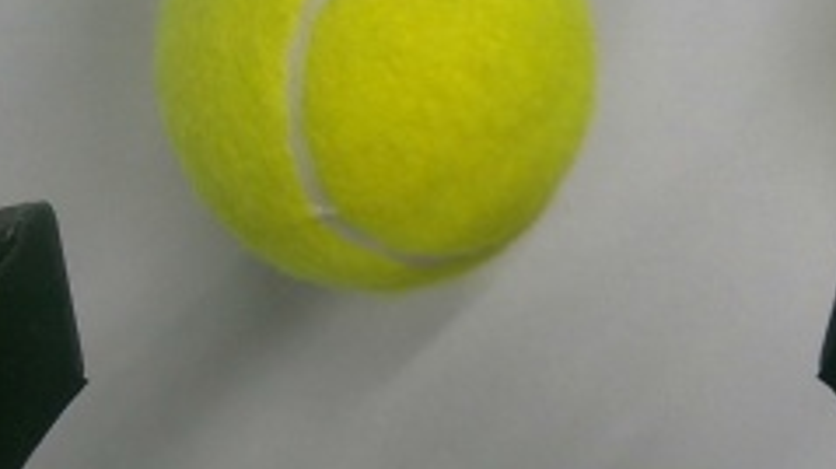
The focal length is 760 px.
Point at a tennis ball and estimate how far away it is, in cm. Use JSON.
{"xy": [376, 50], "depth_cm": 9.0}
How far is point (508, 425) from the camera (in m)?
0.176
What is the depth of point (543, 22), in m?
0.097
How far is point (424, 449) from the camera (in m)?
0.172
